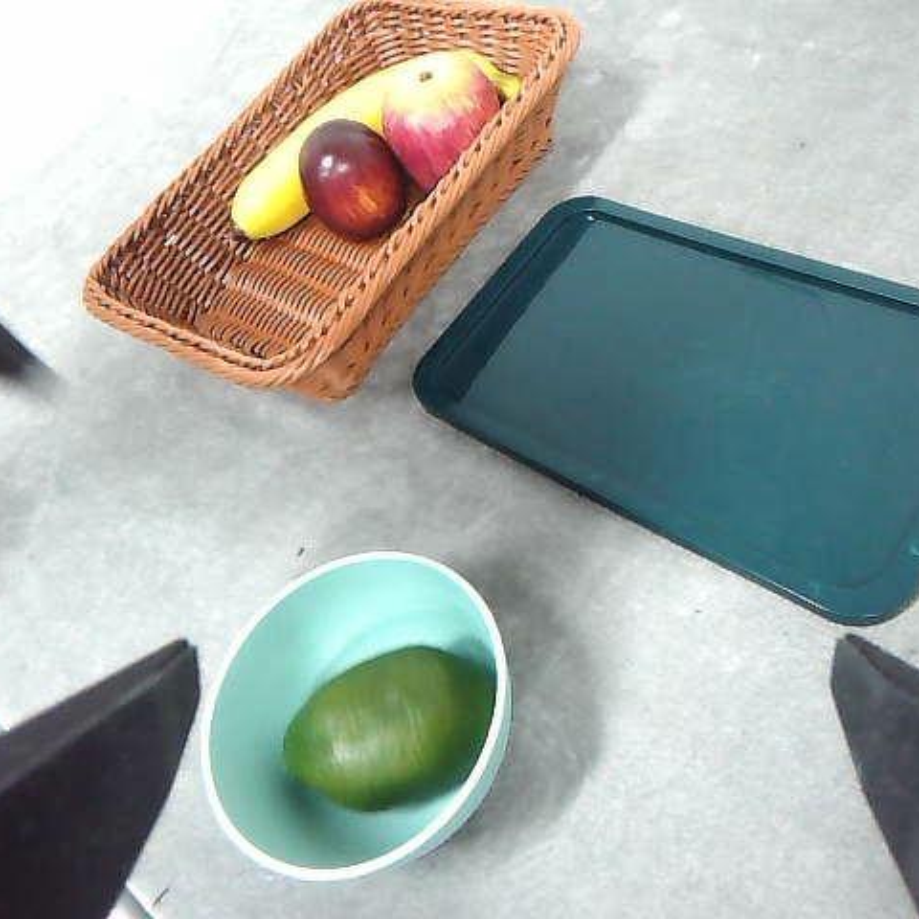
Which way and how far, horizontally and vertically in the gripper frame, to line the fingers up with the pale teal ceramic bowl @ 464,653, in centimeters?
left 2.1 cm, then down 13.0 cm

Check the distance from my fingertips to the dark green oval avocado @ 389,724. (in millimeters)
201 mm

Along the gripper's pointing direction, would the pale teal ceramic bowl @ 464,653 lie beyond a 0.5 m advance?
no

